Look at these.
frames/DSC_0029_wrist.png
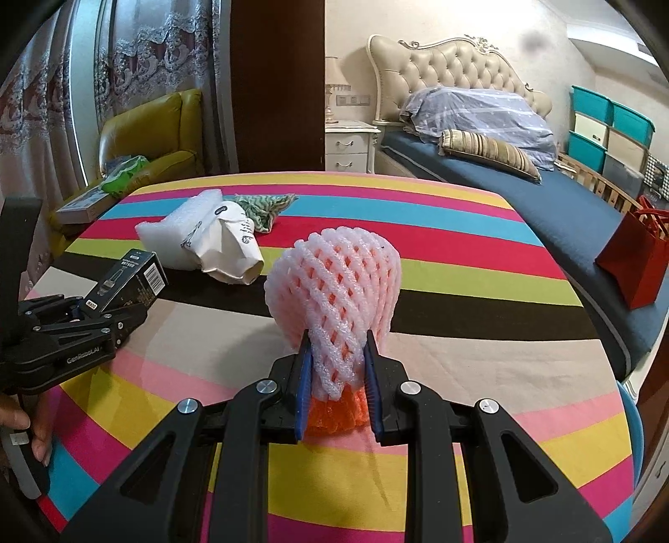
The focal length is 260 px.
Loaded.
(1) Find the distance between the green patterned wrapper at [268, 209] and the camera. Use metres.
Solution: 0.258
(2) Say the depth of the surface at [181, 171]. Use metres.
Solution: 1.059
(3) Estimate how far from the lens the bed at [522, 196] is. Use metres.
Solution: 0.757
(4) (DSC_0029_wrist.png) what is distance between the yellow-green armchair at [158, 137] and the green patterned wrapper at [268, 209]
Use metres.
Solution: 1.484
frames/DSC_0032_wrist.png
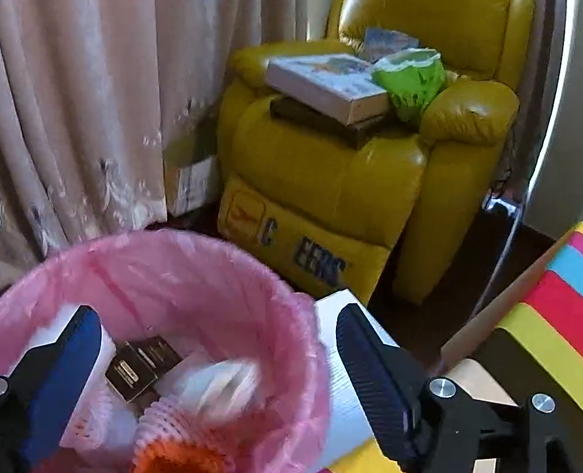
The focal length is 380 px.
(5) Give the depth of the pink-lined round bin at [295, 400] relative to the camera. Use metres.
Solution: 0.193
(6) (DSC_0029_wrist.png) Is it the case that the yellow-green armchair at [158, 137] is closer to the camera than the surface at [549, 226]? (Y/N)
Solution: N
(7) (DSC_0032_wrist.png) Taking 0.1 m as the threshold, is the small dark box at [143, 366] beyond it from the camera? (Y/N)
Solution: Y
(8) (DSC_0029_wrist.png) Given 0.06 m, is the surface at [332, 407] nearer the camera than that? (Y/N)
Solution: N
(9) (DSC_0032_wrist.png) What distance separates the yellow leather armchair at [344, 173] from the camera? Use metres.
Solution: 0.951
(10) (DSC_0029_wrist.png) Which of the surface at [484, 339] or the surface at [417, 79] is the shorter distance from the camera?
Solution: surface at [484, 339]
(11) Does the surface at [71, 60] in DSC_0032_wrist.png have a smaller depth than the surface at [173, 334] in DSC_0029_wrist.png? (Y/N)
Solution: N
